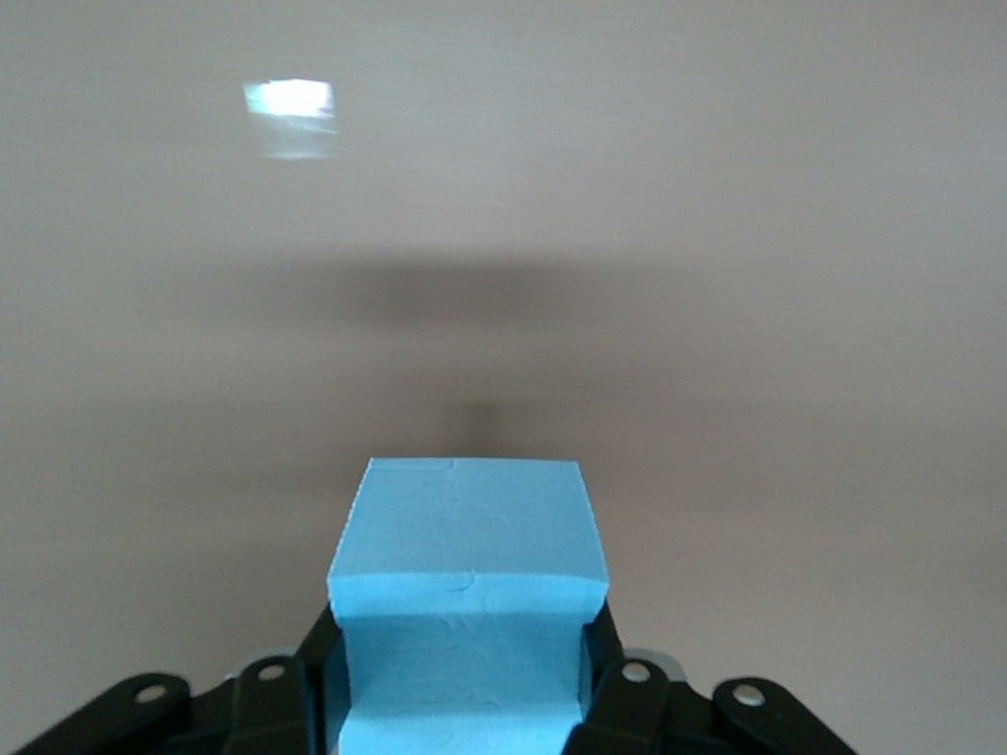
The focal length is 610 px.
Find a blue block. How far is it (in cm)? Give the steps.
Pixel: (469, 578)
Edge pixels: (332, 607), (600, 607)
Size in pixels = 600 − 332 = 268 px
Actual size ≈ 5.9 cm
Distance = focal length × actual size / size in pixels = 610 × 5.9 / 268 = 13.4 cm
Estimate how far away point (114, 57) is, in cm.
24.1
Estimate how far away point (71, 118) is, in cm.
24.7
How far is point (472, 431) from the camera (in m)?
0.302
